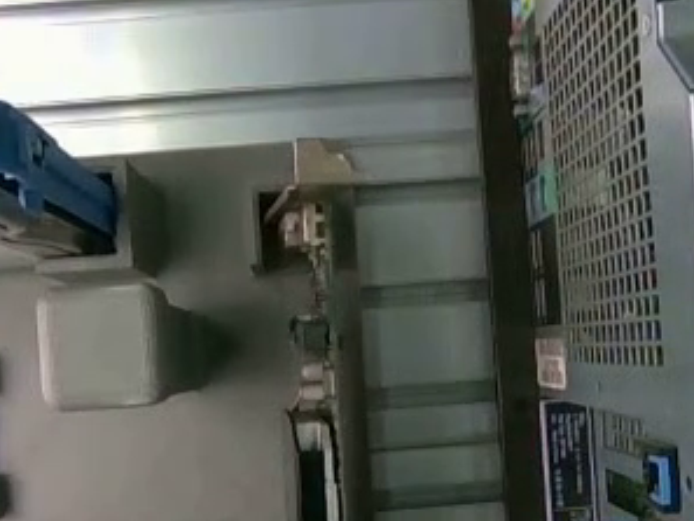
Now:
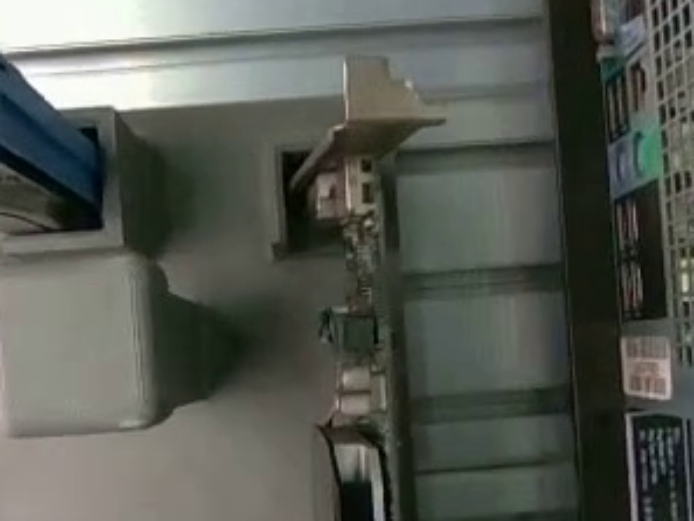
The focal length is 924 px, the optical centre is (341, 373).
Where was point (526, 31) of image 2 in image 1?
[461, 88]
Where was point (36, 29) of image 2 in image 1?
[58, 85]
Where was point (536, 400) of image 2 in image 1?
[473, 390]
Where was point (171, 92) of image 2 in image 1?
[170, 137]
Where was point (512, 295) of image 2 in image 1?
[453, 304]
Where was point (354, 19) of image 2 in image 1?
[319, 78]
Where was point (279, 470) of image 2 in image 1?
[258, 447]
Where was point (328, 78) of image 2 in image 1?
[298, 128]
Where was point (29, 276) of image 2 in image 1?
[71, 299]
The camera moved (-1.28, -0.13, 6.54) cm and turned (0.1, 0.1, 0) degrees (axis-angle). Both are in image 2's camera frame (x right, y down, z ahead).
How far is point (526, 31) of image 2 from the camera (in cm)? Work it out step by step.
In image 1: (461, 88)
Lens distortion: small
Corrected for the turn = (461, 88) rotated by (-0.1, -0.1, 0) degrees = (459, 90)
Parallax in x = 459 - 526 = -67 px
Pixels from centre = 459 - 341 = 118 px
Depth = (focal length × move right - pixels from centre × move ahead) / parallax = (924 × (-1.28) - 118 × 6.54) / (-67) = (-1182.72 - 771.72) / (-67) = -1954.44 / (-67) = 29.2 cm
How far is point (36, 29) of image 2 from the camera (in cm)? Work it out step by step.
In image 1: (58, 85)
Lens distortion: small
Corrected for the turn = (58, 85) rotated by (-0.1, -0.1, 0) degrees = (56, 87)
Parallax in y = 87 - 29 = 58 px
Pixels from centre = 87 - 373 = -286 px
Depth = (focal length × move down - pixels from centre × move ahead) / parallax = (924 × (-0.13) - (-286) × 6.54) / 58 = (-120.12 - (-1870.44)) / 58 = 1750.32 / 58 = 30.2 cm
